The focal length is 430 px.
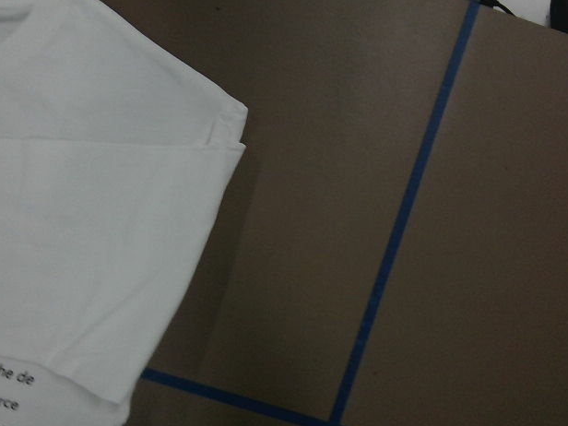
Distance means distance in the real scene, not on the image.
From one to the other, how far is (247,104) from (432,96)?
16.3 cm

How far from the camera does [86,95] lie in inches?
13.90

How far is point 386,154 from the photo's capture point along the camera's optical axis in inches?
14.67

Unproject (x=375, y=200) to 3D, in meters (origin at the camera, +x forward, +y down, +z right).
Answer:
(0.371, -0.011, 0.080)

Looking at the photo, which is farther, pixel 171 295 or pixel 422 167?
pixel 422 167

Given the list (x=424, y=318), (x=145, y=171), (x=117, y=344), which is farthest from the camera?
(x=424, y=318)

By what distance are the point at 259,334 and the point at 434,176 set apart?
8.08 inches

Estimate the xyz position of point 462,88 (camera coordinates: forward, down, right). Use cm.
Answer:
(37.6, -11.1, 15.8)

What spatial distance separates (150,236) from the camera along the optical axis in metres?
0.336

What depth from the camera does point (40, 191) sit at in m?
0.349

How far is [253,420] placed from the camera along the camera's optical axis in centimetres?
36.2

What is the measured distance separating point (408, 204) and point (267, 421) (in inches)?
8.68

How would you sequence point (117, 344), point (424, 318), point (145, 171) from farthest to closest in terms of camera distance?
point (424, 318)
point (145, 171)
point (117, 344)

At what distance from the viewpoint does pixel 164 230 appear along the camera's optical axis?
33.6 centimetres

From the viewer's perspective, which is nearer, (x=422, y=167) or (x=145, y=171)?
(x=145, y=171)

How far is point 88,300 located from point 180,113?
0.165m

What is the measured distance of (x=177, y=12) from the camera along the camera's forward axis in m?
0.371

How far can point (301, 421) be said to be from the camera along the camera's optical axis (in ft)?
1.175

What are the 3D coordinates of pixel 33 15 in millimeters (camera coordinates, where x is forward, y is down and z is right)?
(352, -164, -207)

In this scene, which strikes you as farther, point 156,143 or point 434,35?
point 434,35

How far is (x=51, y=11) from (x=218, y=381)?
340 millimetres

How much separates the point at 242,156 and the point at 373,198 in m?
0.120

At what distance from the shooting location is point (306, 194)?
37.0cm
